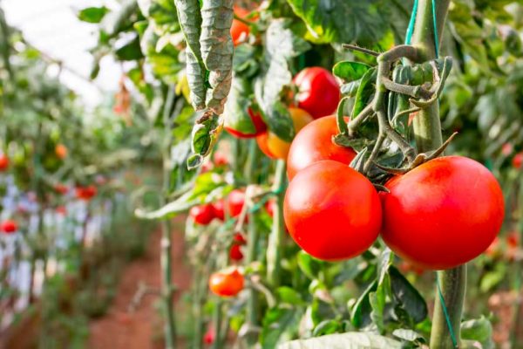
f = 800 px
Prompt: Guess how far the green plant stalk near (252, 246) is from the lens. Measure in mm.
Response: Approx. 985 mm

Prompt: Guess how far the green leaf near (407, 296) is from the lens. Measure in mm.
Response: Approx. 693 mm

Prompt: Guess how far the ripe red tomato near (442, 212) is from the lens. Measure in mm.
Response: Approx. 510 mm

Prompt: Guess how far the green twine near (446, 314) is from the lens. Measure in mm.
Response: Approx. 592 mm

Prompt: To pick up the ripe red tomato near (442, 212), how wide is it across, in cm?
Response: Approx. 8.2 cm

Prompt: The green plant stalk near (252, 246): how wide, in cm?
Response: Approx. 1.3 cm

